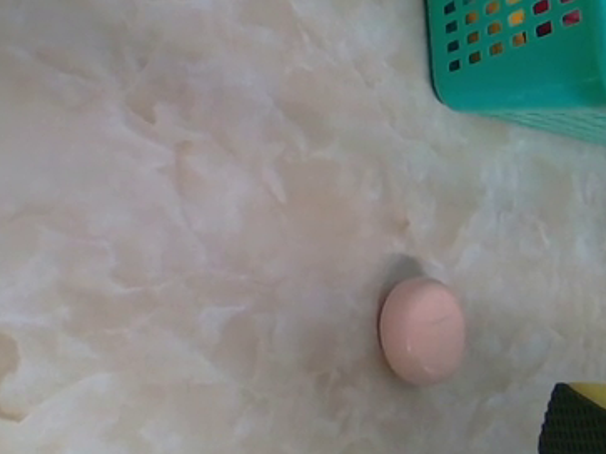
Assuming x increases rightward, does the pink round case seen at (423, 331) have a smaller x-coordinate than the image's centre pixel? no
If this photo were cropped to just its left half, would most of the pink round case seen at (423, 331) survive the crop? no
